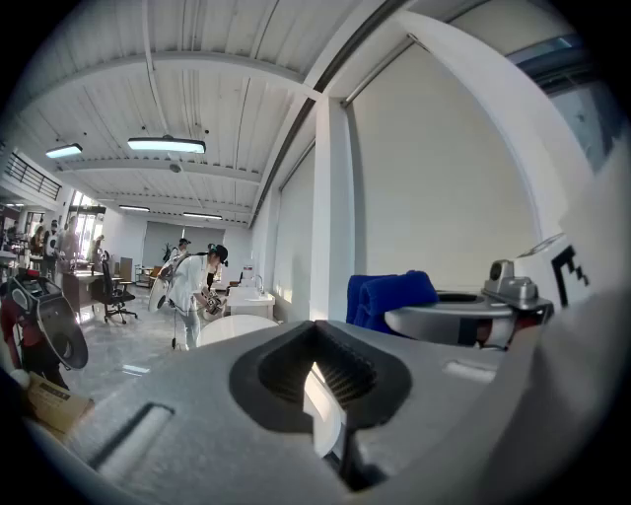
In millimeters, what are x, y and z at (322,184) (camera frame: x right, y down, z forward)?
(47, -412, 889)

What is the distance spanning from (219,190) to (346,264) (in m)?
3.65

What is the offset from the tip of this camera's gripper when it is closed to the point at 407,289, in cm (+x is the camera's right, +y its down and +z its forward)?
(6.4, -2.3, -0.7)

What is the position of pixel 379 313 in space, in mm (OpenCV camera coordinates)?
(49, 49, 104)

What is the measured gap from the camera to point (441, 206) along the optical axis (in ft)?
1.42

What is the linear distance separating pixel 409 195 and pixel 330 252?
0.46m

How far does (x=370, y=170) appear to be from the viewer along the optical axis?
0.75m

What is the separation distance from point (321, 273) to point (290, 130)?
5.794 ft

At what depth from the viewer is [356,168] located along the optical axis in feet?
2.81

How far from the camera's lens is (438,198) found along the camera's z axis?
44.1cm

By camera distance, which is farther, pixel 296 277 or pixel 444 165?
pixel 296 277

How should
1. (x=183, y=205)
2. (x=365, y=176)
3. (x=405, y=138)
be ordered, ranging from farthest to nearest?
(x=183, y=205) > (x=365, y=176) > (x=405, y=138)

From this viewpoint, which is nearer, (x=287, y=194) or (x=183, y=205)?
(x=287, y=194)

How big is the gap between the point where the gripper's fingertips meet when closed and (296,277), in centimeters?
145.5

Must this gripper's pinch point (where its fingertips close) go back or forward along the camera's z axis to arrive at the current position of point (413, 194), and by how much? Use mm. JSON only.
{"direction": "forward", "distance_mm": 423}

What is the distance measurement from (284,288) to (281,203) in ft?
4.74

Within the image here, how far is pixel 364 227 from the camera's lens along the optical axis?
0.77m

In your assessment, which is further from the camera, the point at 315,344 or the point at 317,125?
the point at 317,125

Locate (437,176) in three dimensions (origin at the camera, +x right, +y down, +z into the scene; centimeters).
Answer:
(46.8, -28.5, 44.0)

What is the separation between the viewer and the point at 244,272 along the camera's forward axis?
308.3 centimetres

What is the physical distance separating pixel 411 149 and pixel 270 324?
1.66m

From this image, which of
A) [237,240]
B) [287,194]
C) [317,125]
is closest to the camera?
[317,125]

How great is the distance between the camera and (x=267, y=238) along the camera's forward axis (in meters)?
2.38

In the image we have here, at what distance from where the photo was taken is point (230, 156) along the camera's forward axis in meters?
2.01

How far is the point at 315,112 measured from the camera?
1194mm

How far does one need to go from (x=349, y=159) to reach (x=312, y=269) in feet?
2.57

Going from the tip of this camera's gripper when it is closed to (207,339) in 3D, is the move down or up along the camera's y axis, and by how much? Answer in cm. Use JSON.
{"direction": "down", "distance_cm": 64.2}
